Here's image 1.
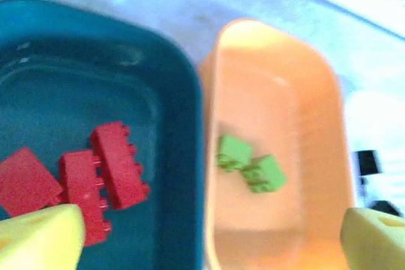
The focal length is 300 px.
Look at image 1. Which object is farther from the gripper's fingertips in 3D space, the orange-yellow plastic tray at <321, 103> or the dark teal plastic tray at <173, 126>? the orange-yellow plastic tray
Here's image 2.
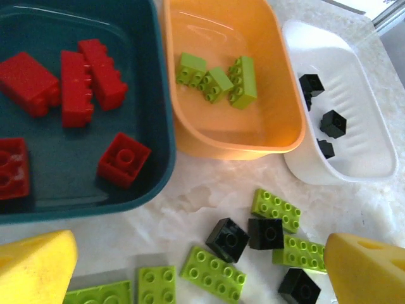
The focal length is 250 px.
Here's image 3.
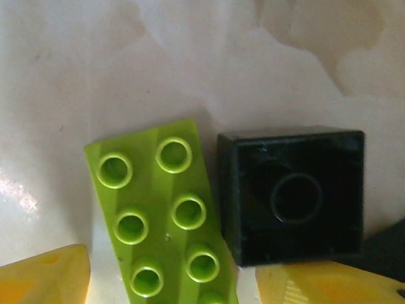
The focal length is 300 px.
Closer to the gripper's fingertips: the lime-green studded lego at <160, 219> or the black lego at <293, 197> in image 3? the lime-green studded lego
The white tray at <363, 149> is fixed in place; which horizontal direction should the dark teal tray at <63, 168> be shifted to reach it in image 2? right
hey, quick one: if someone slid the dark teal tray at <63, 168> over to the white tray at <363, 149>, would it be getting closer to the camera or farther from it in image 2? farther
